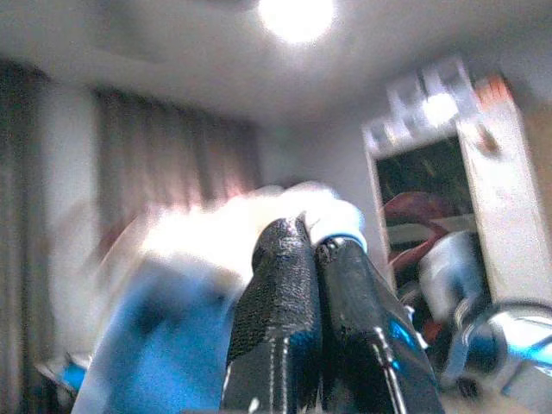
Q: what is distance of point <518, 333> to the camera
No need to be exact.
A: Estimated at 30 cm.
Q: Estimate the camera's range to point <345, 254>. No need to be exact.
A: It's roughly 7 cm from the lens.
Q: Estimate the distance from the camera to point <272, 228>. No need to be exact.
A: Roughly 8 cm from the viewpoint.
Q: What's the z-distance of point <314, 292> from the camera? No need to be exact.
A: Close to 7 cm.
Q: Say the depth of point <264, 273>. No need to be exact.
A: Estimated at 7 cm.
Q: Measure the straight-line distance from point <264, 273> to point <345, 254>. No need to be exact.
A: Somewhere around 2 cm.
